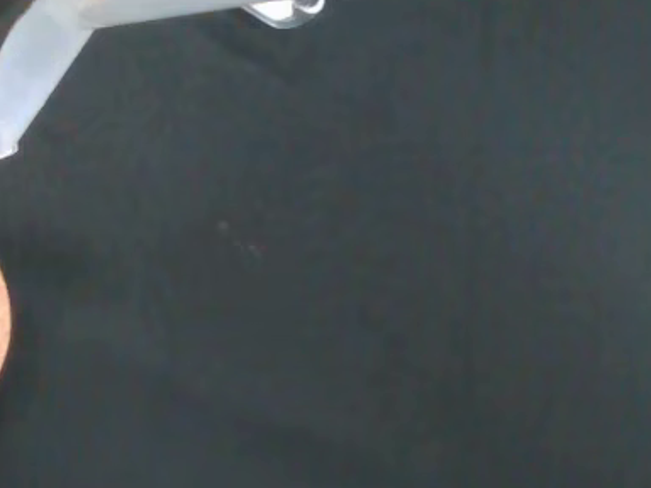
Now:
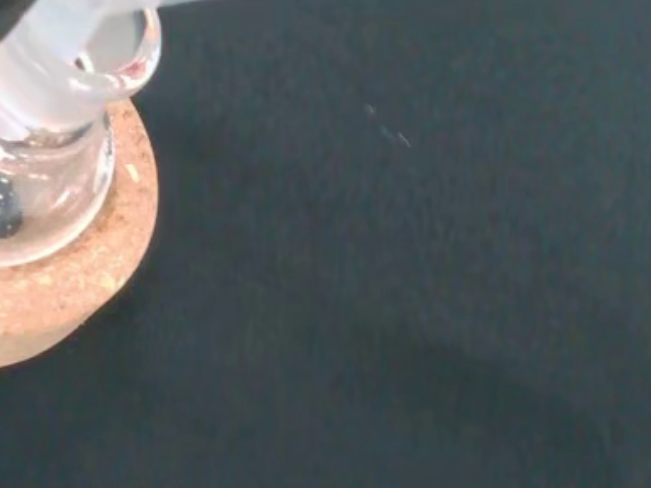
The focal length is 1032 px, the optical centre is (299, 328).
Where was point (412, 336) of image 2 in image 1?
[266, 427]
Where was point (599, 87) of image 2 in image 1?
[440, 191]
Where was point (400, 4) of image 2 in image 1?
[251, 129]
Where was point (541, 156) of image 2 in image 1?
[387, 257]
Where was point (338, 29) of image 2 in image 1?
[192, 156]
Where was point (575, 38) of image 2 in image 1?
[417, 148]
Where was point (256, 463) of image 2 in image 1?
out of view
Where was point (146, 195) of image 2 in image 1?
out of view
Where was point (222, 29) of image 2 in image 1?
[83, 163]
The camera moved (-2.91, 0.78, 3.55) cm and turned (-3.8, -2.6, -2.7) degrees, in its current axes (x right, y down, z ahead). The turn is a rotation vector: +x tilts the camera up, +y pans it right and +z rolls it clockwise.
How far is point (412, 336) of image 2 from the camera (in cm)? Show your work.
In image 1: (266, 427)
Lens distortion: small
Corrected for the turn = (266, 427) rotated by (3.8, 2.6, 2.7) degrees = (310, 358)
Parallax in x = 310 − 412 = -102 px
Pixels from centre = 310 − 299 = 11 px
Depth = (focal length × move right − pixels from centre × move ahead) / parallax = (1032 × (-2.91) − 11 × 3.55) / (-102) = (-3003.12 − 39.05) / (-102) = -3042.17 / (-102) = 29.8 cm
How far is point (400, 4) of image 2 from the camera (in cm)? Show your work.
In image 1: (251, 129)
Lens distortion: small
Corrected for the turn = (251, 129) rotated by (3.8, 2.6, 2.7) degrees = (309, 56)
Parallax in x = 309 − 400 = -91 px
Pixels from centre = 309 − 299 = 10 px
Depth = (focal length × move right − pixels from centre × move ahead) / parallax = (1032 × (-2.91) − 10 × 3.55) / (-91) = (-3003.12 − 35.5) / (-91) = -3038.62 / (-91) = 33.4 cm
